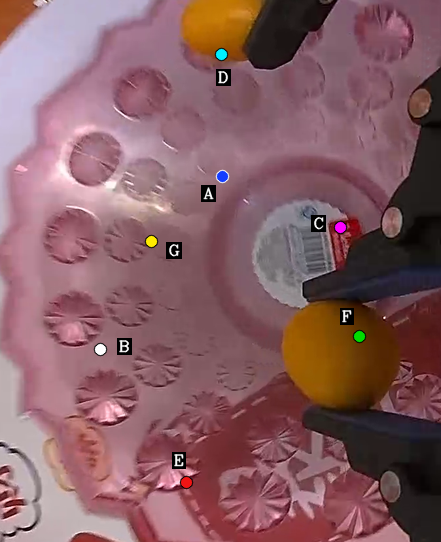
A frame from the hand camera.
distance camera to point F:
4.1 inches
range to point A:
8.3 inches
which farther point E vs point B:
Point B
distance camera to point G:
8.2 inches
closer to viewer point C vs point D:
Point D
